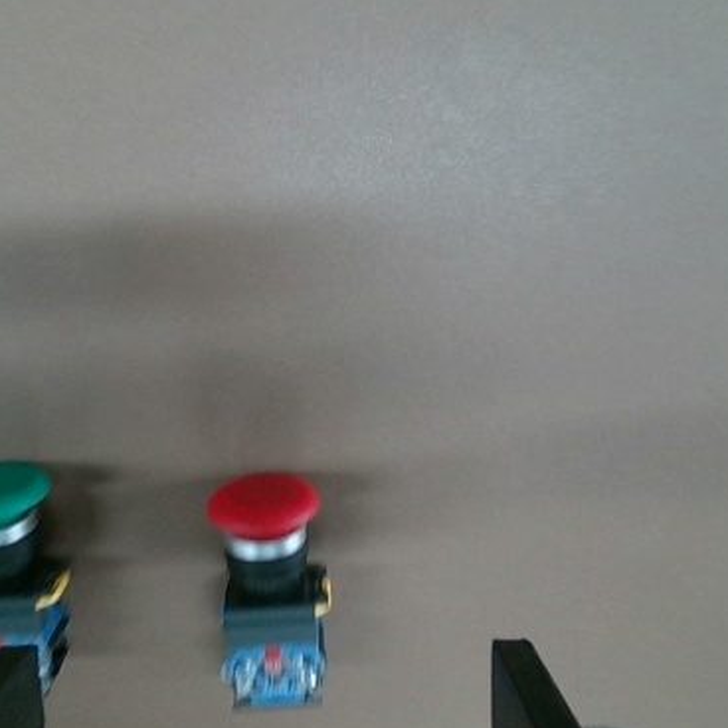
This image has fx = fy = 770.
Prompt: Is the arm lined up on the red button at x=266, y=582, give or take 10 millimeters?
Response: no

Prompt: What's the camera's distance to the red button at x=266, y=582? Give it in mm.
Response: 266

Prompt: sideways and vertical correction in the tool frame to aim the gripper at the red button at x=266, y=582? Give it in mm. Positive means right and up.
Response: -6, -23

